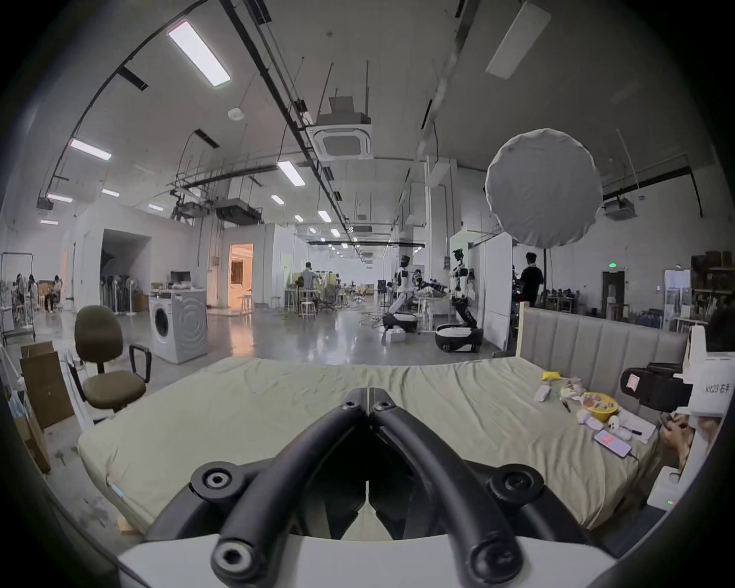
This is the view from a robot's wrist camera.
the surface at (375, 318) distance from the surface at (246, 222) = 18.4 ft.
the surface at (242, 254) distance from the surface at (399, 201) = 20.7 ft.
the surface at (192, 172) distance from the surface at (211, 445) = 29.9 ft.
